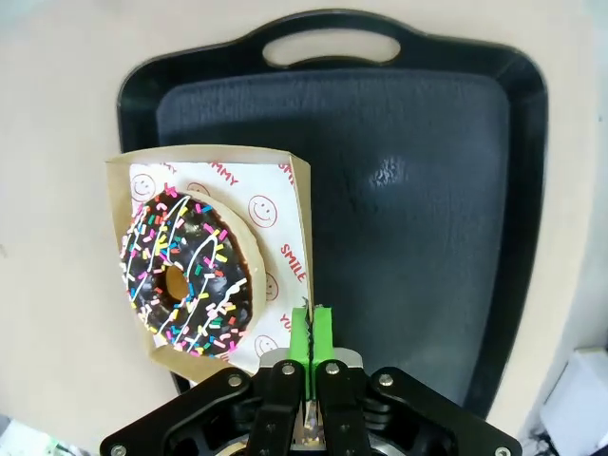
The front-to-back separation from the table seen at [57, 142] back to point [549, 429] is 108.0 centimetres.
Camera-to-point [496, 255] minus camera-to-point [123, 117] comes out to 3.8 centimetres.
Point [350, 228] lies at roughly 23.7 centimetres from the camera.
